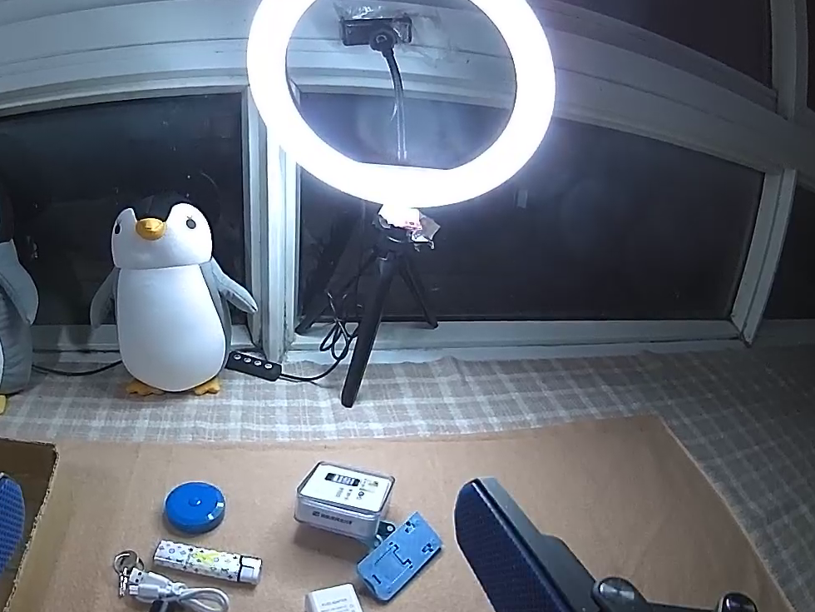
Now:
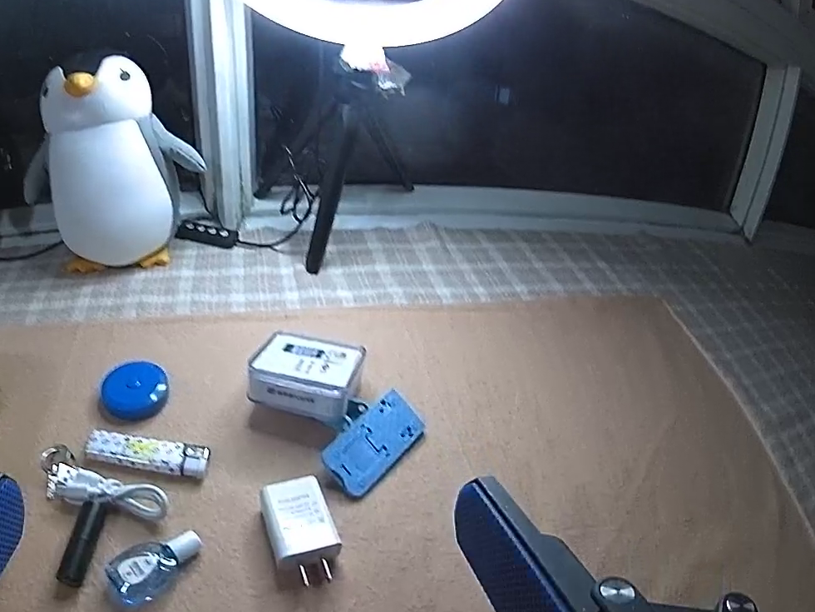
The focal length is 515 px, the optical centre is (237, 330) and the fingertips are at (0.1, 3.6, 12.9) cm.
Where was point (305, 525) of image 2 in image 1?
out of view
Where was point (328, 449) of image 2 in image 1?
[362, 562]
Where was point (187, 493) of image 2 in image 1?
[243, 596]
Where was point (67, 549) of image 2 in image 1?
out of view
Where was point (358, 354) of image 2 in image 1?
[388, 482]
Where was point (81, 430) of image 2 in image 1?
[146, 539]
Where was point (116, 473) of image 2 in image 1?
[181, 577]
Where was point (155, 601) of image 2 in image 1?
out of view
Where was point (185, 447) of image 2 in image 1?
[241, 558]
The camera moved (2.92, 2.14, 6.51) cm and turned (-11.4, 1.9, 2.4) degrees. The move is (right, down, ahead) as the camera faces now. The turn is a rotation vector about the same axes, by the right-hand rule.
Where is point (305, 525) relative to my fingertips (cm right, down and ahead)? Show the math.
In image 1: out of view, so can't triangulate
Depth by eye ≈ 26.2 cm
Right of the camera ≈ 3.6 cm
Down from the camera ≈ 10.5 cm
Offset = (right, down, depth) - fingertips = (3.6, 10.5, 26.2) - (0.1, 3.6, 12.9) = (3.5, 6.9, 13.3) cm
Between the fingers? no
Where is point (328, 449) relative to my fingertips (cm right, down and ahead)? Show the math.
In image 1: (362, 562)
Lens distortion: too large to triangulate
Depth by eye ≈ 30.6 cm
Right of the camera ≈ 5.6 cm
Down from the camera ≈ 7.3 cm
Offset = (right, down, depth) - fingertips = (5.6, 7.3, 30.6) - (0.1, 3.6, 12.9) = (5.5, 3.7, 17.7) cm
Between the fingers? no
